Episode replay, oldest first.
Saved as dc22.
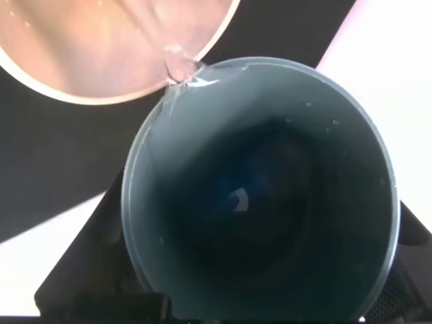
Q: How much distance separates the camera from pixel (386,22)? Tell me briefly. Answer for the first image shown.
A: Depth: 15.0 inches.
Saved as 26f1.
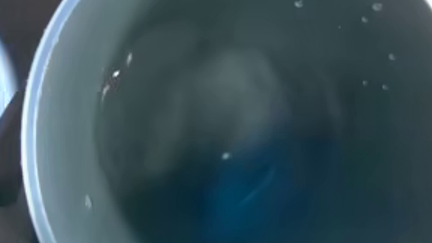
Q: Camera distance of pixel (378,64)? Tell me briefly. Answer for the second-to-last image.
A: Somewhere near 15.9 inches.
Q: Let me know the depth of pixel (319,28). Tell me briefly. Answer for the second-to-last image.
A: It's roughly 15.0 inches from the lens.
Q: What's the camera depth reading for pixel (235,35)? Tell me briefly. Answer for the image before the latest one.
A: Approximately 11.5 inches.
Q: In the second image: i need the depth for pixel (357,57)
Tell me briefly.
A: Close to 4.0 inches.
